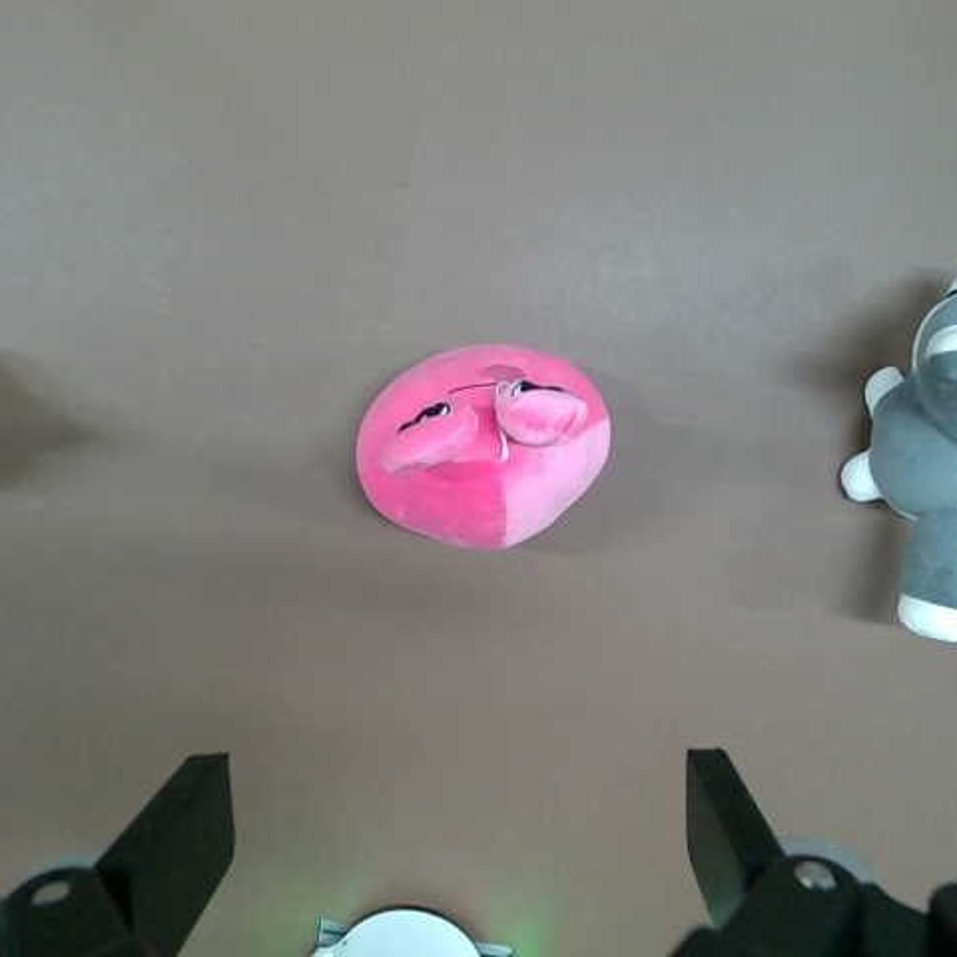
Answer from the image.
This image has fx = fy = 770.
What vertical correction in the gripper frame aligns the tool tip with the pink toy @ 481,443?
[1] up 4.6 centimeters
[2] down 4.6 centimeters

1

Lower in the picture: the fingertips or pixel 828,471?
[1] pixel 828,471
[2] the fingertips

2

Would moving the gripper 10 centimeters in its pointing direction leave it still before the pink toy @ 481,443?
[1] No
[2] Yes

2

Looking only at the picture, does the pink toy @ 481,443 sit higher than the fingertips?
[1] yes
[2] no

1

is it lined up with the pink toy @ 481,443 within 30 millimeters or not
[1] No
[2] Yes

1

